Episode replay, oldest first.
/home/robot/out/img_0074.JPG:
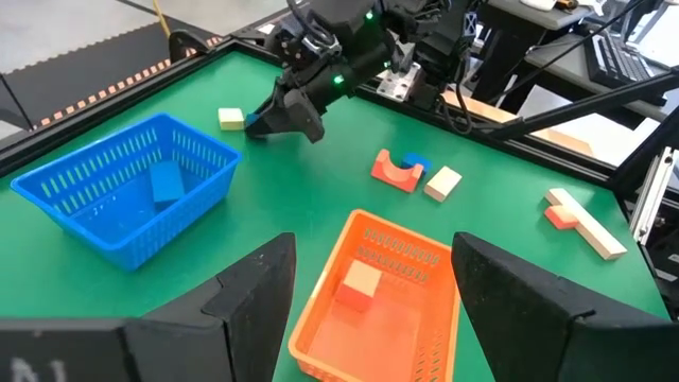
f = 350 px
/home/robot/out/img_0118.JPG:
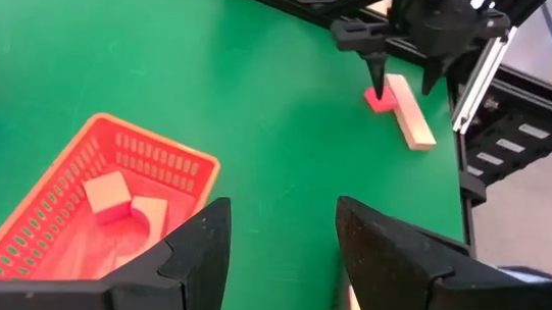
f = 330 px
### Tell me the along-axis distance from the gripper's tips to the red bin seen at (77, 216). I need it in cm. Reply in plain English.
Approx. 14.5 cm.

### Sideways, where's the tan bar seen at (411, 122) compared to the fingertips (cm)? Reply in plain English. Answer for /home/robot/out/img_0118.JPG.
Just about 18.7 cm to the right.

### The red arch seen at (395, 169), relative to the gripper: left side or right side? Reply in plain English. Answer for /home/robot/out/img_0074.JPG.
Right, that's it.

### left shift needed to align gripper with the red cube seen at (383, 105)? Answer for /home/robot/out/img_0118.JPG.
No.

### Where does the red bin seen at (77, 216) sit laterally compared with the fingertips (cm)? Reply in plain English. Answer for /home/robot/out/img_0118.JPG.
Looks like 15.8 cm to the left.

